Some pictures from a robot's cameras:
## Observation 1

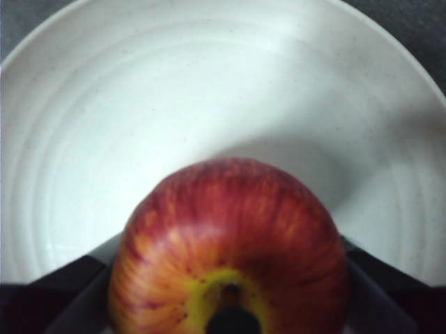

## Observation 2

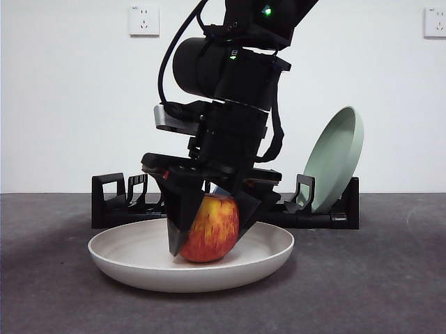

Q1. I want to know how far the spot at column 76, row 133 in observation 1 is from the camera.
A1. About 0.130 m.

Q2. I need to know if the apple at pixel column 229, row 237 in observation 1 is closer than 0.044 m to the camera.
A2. no

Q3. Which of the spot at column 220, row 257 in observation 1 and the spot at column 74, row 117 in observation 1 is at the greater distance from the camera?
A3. The spot at column 74, row 117 in observation 1 is further.

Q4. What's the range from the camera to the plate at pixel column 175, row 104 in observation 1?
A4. That's 0.132 m.

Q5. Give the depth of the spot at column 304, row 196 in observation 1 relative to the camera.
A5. I'd say 0.081 m.

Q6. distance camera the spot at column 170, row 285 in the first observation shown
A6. Approximately 0.073 m.

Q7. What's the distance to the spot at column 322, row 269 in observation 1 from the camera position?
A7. 0.076 m.

